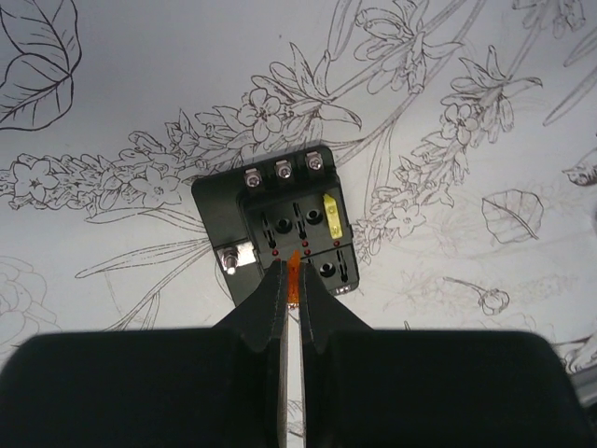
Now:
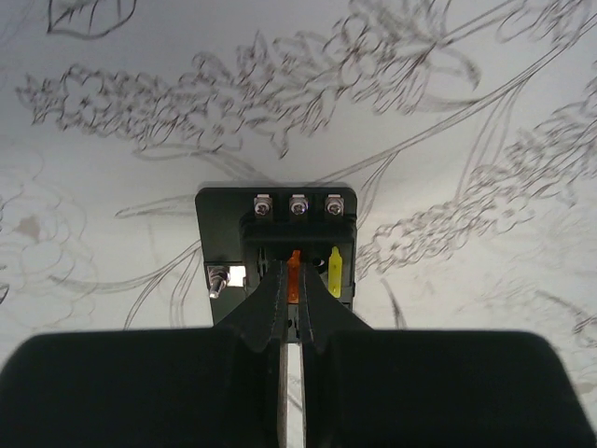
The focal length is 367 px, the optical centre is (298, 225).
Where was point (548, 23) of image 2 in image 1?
[402, 78]
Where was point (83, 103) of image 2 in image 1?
[33, 184]
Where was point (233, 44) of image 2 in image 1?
[161, 121]
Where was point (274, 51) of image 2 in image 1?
[197, 122]
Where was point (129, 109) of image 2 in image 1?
[76, 184]
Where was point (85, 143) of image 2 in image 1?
[38, 218]
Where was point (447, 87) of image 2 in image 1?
[338, 132]
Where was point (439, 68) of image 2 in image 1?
[329, 119]
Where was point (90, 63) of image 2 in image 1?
[37, 151]
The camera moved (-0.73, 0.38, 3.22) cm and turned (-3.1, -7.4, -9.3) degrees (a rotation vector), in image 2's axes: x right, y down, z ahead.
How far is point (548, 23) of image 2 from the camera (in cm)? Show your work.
Same point in image 1: (402, 78)
Lens distortion: small
Without the rotation = (402, 78) rotated by (3.1, 7.4, 9.3) degrees = (485, 70)
Disparity in x = 485 - 548 = -63 px
Pixels from centre = 485 - 298 = 187 px
Depth = (focal length * move right - pixels from centre * move ahead) / disparity = (367 * (-0.73) - 187 * 3.22) / (-63) = (-267.91 - 602.14) / (-63) = -870.05 / (-63) = 13.8 cm
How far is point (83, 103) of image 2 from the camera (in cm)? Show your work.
Same point in image 1: (33, 184)
Lens distortion: small
Without the rotation = (33, 184) rotated by (3.1, 7.4, 9.3) degrees = (108, 132)
Disparity in y = 132 - 103 = 29 px
Pixels from centre = 132 - 225 = -93 px
Depth = (focal length * move down - pixels from centre * move ahead) / disparity = (367 * 0.38 - (-93) * 3.22) / 29 = (139.46 - (-299.46)) / 29 = 438.92 / 29 = 15.1 cm
